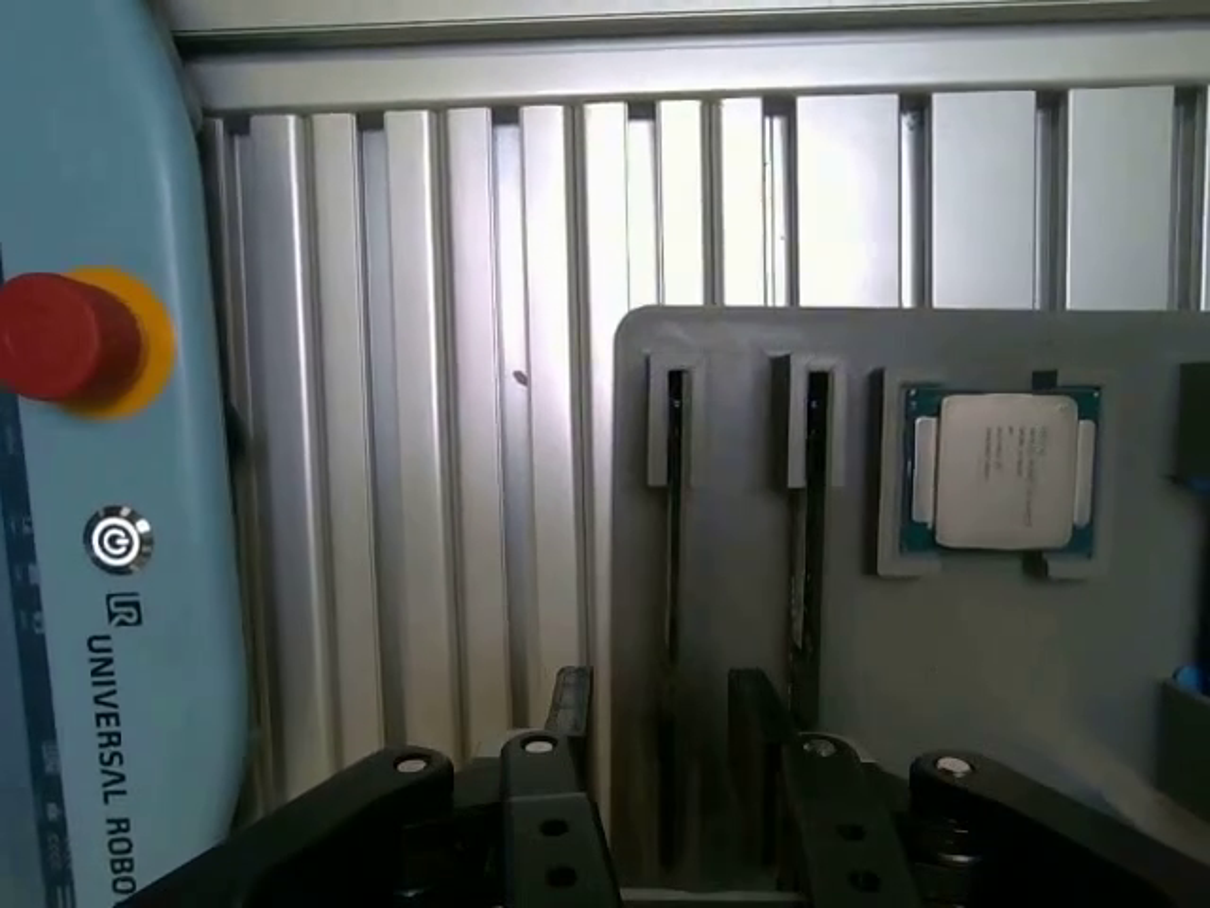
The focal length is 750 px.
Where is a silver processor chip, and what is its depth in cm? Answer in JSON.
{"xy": [1006, 458], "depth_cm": 20.1}
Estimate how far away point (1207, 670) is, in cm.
21.4
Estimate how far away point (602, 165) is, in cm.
22.1
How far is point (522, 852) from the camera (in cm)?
7.9
